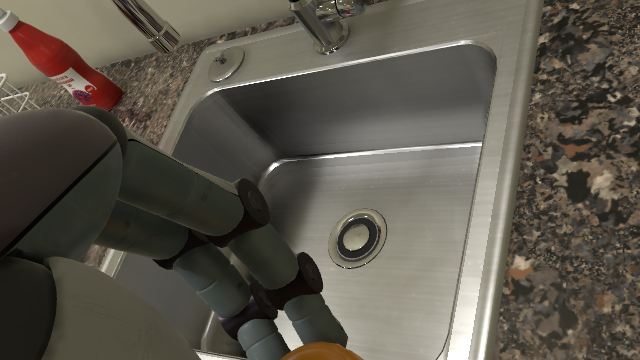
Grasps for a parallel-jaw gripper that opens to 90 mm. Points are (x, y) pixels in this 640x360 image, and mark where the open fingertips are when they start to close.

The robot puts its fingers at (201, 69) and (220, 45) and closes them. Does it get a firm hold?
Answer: No

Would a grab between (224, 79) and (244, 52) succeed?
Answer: No

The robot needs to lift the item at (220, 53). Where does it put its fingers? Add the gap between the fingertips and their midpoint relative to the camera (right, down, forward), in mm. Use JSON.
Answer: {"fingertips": [[211, 74], [232, 48]], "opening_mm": 50, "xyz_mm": [-146, -176, 880]}

